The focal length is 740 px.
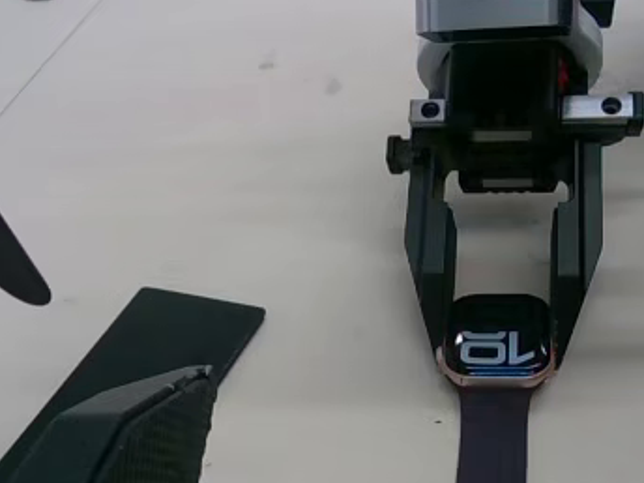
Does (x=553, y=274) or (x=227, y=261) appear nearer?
(x=553, y=274)

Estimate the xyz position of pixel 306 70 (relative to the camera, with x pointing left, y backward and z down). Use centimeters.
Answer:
(0.9, -43.5, -9.6)

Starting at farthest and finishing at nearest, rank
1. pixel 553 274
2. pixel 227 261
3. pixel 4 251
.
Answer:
1. pixel 227 261
2. pixel 553 274
3. pixel 4 251

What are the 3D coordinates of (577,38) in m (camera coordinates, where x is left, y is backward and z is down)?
(-0.079, -0.231, -0.063)

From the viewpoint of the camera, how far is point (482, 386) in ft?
0.746

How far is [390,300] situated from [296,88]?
0.182 m

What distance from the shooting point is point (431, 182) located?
254mm

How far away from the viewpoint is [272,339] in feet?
0.886

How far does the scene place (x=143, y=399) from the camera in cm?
8.3

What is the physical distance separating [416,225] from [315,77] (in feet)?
0.652

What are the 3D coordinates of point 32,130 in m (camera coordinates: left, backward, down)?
(0.159, -0.434, -0.060)

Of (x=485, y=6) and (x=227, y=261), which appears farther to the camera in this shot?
(x=227, y=261)

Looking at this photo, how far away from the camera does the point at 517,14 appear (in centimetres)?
19.8

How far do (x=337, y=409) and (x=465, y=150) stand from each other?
0.096 m

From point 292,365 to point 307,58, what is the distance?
0.786ft

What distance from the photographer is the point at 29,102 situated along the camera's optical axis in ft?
1.521

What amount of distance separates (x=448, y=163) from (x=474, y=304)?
51mm

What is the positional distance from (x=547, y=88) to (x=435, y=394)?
0.104 metres

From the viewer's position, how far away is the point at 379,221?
31.3 centimetres

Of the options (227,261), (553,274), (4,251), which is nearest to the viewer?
(4,251)

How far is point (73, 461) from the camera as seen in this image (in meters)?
0.070

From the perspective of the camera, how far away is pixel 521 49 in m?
0.235
